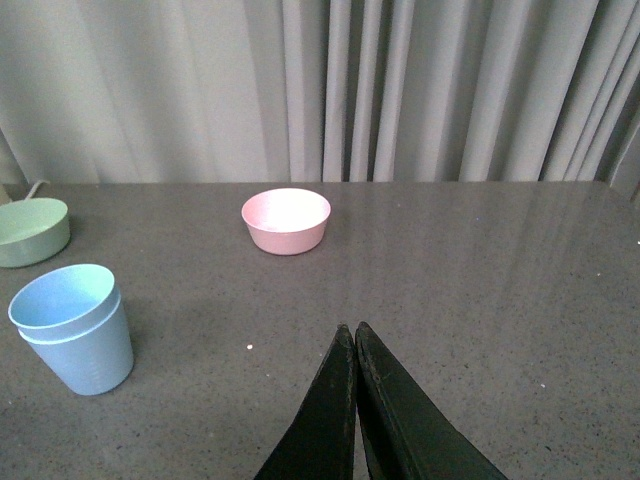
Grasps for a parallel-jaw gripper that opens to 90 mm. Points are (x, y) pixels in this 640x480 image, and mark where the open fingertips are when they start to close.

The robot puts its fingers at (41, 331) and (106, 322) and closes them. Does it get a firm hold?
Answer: No

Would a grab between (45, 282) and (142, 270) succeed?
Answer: No

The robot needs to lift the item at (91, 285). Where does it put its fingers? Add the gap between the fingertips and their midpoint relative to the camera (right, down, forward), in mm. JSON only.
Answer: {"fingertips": [[14, 345], [130, 296]], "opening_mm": 90, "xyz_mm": [-206, 63, 334]}

